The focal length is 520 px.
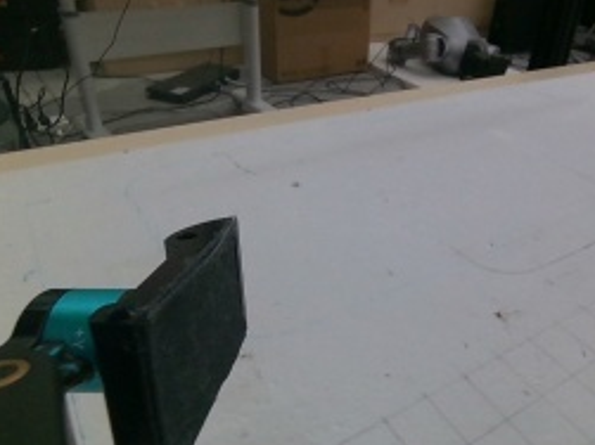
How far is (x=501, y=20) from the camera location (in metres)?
2.800

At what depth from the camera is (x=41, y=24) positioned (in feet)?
7.620

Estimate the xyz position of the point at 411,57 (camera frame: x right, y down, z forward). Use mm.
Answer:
(609, -879, 2684)

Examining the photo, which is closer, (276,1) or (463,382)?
(463,382)

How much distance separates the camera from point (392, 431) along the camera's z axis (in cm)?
17.9

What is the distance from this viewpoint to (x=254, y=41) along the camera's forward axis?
1.950 metres

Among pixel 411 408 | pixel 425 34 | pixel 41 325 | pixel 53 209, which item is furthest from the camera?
pixel 425 34

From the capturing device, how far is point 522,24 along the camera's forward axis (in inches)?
108.79

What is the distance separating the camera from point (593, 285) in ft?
0.798

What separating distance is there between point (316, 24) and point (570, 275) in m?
2.329

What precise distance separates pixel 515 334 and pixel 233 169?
0.690 feet

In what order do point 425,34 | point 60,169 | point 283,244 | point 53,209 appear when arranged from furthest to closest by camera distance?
point 425,34 → point 60,169 → point 53,209 → point 283,244

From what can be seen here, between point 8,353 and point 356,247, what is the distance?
0.215 m

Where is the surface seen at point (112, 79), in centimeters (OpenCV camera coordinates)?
(-81.7, -64.7, 247.8)

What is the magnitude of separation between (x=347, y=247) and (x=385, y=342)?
0.070 metres

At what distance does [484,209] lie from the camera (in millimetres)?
306

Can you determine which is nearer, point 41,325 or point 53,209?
point 41,325

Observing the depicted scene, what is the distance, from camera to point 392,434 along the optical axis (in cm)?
17.9

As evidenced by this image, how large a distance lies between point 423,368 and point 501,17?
3082 millimetres

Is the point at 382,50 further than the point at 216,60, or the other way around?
the point at 382,50

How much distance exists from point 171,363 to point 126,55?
6.190ft

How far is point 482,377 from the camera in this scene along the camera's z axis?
0.198 meters

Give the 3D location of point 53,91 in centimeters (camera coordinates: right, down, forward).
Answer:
(-91.1, -50.0, 212.1)
